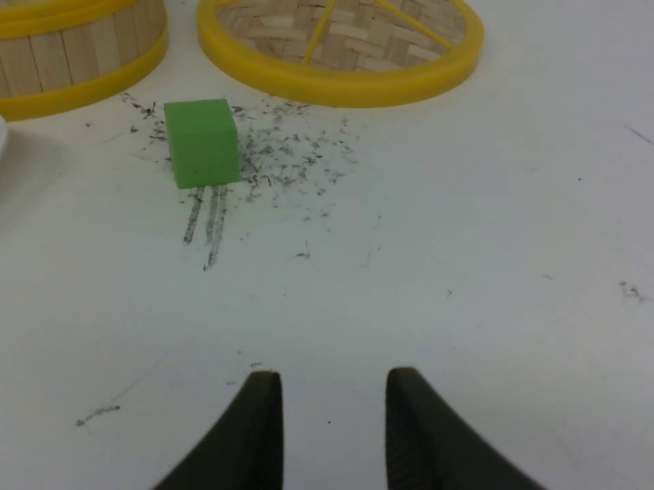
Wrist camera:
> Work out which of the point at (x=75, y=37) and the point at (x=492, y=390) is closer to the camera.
the point at (x=492, y=390)
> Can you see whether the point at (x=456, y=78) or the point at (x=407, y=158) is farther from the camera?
the point at (x=456, y=78)
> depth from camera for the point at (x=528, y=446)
about 23.9 centimetres
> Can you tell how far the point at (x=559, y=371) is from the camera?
about 26.6 centimetres
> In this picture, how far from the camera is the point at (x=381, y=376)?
about 25.7 centimetres
